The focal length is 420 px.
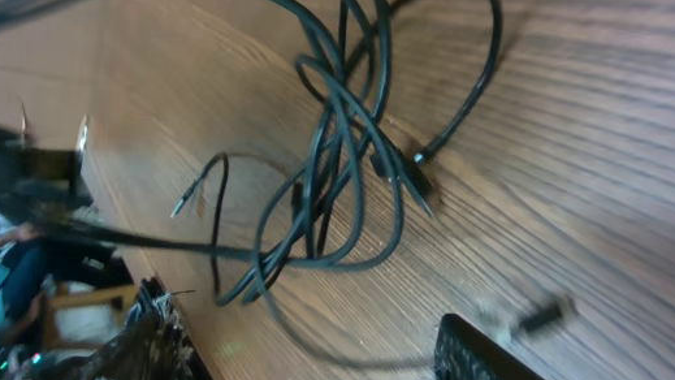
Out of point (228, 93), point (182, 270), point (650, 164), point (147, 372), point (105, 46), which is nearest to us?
point (147, 372)

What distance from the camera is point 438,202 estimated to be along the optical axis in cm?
27.8

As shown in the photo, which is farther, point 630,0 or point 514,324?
point 514,324

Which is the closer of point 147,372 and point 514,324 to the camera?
point 147,372

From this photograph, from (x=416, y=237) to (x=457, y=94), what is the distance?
9.7 centimetres

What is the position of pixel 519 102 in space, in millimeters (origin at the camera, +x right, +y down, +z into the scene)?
(102, -50, 242)

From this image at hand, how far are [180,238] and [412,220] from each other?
35.0 centimetres

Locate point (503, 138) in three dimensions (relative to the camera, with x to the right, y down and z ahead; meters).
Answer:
(0.096, -0.030, 0.248)

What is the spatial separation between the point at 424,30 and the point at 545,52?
81 millimetres

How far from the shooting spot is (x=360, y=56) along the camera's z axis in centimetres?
31.8

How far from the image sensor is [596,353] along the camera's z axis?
0.721 feet

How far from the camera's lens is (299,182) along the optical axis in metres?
0.37

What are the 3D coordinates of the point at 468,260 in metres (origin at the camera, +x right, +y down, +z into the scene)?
(0.080, 0.043, 0.265)

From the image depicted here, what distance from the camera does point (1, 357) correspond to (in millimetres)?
1400

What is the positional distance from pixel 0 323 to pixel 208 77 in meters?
1.59

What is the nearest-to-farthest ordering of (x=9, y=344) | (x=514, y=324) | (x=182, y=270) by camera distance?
(x=514, y=324) → (x=182, y=270) → (x=9, y=344)

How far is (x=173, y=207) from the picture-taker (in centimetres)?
54.2

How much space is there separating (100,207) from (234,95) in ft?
1.54

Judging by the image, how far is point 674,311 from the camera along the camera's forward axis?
0.20 meters

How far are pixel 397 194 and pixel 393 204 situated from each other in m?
0.02

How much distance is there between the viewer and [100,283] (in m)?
1.89

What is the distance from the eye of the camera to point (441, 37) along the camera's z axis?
273mm

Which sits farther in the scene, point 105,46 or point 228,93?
point 105,46
